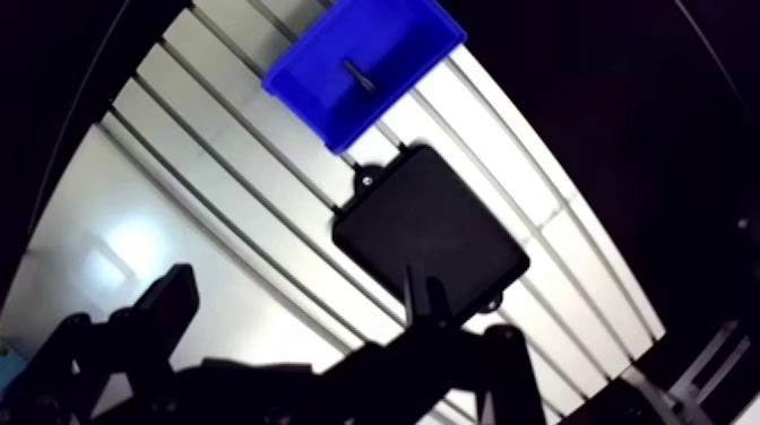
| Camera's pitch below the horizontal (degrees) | 72 degrees |
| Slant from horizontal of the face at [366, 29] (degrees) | 1 degree |
